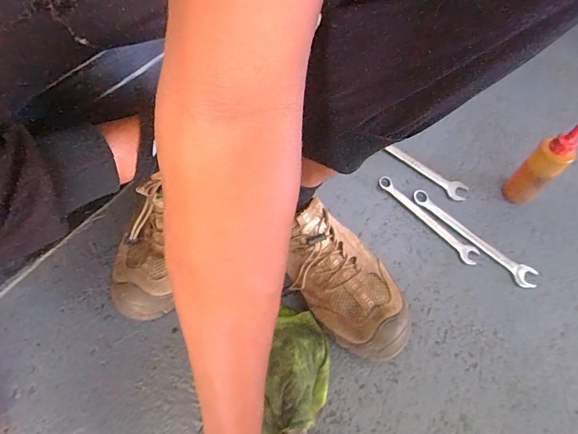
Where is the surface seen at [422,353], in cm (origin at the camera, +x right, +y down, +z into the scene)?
(16.5, 16.8, 46.1)

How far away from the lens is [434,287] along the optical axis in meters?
0.501

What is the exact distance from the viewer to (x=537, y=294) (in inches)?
19.95

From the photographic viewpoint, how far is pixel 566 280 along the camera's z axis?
1.687ft

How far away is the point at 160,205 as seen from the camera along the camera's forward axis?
1.489 ft

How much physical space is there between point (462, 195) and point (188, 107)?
1.565 feet

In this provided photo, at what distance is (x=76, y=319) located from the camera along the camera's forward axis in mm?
475

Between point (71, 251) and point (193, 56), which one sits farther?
point (71, 251)

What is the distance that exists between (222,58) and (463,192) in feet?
1.606

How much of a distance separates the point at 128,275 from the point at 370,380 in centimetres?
30.9

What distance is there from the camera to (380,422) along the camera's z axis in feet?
1.379

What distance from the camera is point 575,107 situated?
26.34 inches

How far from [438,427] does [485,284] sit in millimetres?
193

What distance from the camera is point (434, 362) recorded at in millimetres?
455

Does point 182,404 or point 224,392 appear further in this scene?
point 182,404

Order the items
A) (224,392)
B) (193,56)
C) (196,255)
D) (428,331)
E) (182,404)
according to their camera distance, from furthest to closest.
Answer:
(428,331)
(182,404)
(224,392)
(196,255)
(193,56)

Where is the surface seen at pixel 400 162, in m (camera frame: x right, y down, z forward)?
(0.178, -0.087, 0.595)

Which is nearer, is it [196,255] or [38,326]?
[196,255]

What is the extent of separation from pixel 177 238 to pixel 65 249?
0.358m

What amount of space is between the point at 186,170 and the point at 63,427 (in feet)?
1.207

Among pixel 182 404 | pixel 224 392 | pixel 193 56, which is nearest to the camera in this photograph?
pixel 193 56

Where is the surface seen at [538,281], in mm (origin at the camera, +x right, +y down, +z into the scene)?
(348, 90, 515)

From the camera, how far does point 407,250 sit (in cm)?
52.7
